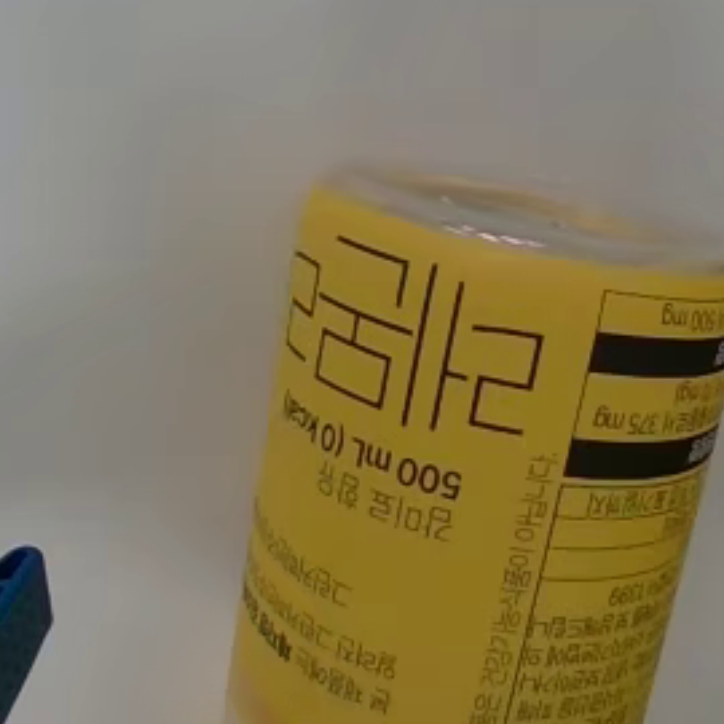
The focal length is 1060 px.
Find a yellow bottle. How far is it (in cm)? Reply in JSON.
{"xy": [478, 660], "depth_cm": 12.9}
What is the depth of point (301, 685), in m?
0.136
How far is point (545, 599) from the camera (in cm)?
12.8
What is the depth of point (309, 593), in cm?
13.4
